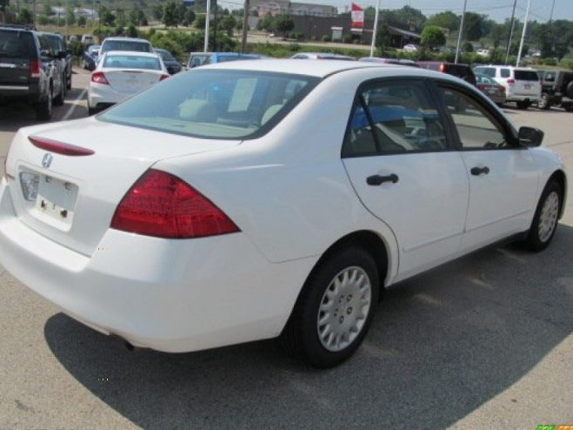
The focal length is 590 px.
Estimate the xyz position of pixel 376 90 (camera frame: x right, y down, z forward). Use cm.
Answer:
(54, -74, 353)

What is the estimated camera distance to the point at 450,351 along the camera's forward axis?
361cm

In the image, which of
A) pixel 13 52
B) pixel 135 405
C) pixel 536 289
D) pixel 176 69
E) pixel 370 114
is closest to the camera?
pixel 135 405

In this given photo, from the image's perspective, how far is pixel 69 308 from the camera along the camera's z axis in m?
2.69

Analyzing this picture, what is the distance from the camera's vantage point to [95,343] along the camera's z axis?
11.1 feet

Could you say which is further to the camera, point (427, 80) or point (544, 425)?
point (427, 80)

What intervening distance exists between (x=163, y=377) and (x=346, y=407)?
0.95 metres

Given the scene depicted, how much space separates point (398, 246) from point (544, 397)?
1097mm

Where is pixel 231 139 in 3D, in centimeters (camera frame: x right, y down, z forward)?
(-27, -37, 288)

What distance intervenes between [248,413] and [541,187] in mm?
3510

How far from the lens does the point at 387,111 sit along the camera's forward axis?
358cm

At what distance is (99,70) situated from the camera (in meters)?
11.3

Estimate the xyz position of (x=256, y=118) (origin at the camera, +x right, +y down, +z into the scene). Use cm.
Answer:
(-16, -51, 313)

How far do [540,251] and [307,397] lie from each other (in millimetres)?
3491

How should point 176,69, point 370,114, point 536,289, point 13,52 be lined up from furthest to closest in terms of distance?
point 176,69
point 13,52
point 536,289
point 370,114

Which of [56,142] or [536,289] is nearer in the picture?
[56,142]

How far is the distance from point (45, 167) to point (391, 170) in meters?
1.85

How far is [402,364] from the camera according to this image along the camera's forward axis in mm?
3406

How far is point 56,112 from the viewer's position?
13.2 meters

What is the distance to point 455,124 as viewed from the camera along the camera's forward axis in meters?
4.10

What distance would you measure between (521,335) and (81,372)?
2.71 meters

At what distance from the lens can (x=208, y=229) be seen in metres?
2.50
